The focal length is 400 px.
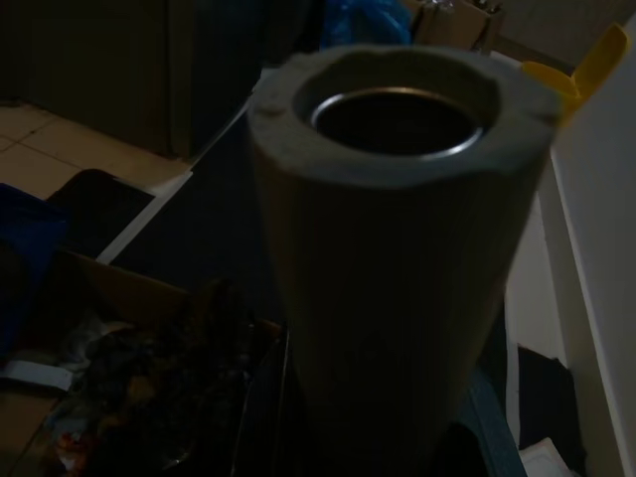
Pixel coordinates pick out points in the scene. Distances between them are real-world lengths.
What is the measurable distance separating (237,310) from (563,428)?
2.581 ft

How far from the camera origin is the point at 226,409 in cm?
51.2

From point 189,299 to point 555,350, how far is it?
91.0cm

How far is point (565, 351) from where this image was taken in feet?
3.404

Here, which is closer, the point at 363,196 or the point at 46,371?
the point at 363,196

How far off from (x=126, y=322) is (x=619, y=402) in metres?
1.001

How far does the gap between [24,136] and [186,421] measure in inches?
36.25

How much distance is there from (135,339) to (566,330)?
104.4 centimetres

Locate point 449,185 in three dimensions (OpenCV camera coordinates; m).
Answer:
(0.014, -0.005, 0.042)

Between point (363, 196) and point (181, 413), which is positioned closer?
point (363, 196)

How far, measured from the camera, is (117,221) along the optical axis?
0.929 m

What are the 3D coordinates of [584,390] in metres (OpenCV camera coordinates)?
(0.618, 0.350, 0.940)

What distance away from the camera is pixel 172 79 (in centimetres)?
90.8

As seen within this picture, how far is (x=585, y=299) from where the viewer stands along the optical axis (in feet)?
3.464

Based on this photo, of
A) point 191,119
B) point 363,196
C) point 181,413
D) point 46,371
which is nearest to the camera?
point 363,196

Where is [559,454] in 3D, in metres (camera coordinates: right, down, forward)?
(0.501, 0.446, 0.841)

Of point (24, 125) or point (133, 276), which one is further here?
point (24, 125)

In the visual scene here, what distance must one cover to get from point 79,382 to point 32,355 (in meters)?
0.108

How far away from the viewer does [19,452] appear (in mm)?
609

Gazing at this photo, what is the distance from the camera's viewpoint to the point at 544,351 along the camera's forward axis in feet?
3.324

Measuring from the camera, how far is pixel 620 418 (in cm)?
83.3

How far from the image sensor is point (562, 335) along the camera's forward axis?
107.3 centimetres

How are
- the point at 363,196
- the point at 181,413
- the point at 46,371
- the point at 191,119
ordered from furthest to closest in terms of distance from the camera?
the point at 191,119, the point at 46,371, the point at 181,413, the point at 363,196
